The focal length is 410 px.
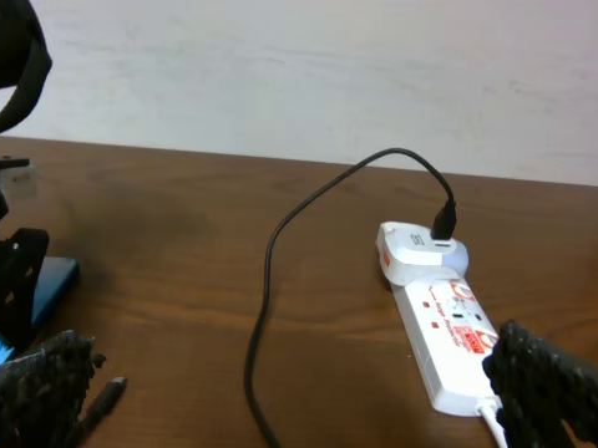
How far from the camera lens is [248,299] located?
344 mm

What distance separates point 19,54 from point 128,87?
363 mm

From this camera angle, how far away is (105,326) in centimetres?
30.3

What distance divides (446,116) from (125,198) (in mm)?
441

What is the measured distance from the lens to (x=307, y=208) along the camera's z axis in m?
0.49

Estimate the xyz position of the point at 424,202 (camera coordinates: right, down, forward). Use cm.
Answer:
(16.1, -2.8, 52.8)

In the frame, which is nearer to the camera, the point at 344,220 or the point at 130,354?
the point at 130,354

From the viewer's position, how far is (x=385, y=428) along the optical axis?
258mm

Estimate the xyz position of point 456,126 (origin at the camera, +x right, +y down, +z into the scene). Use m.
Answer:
(0.223, -0.139, 0.581)

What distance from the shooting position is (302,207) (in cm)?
48.3

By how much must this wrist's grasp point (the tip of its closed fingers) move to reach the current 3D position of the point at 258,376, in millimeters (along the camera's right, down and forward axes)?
(-24, 72, 186)

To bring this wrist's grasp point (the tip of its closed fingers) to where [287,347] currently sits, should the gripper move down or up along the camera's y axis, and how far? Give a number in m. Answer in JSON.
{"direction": "down", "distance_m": 0.059}

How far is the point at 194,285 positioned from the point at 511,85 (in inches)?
19.37

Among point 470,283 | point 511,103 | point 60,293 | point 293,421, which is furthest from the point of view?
point 511,103

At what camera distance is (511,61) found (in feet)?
1.77

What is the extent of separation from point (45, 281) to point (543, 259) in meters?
0.49

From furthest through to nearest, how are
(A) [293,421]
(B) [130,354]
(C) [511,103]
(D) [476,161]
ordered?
(D) [476,161], (C) [511,103], (B) [130,354], (A) [293,421]

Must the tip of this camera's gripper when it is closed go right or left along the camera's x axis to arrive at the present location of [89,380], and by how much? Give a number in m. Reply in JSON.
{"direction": "left", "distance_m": 0.042}

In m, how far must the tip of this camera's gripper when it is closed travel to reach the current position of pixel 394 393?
0.21

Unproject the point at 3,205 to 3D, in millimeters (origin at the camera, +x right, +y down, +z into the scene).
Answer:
(-175, -11, 230)

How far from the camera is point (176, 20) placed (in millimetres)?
504

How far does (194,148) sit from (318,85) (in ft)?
0.66

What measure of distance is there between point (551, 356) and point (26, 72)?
10.15 inches

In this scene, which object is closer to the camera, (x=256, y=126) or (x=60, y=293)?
(x=60, y=293)

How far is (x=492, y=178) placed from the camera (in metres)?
0.62

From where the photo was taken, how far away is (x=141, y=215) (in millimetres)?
438

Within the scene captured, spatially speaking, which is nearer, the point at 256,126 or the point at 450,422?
the point at 450,422
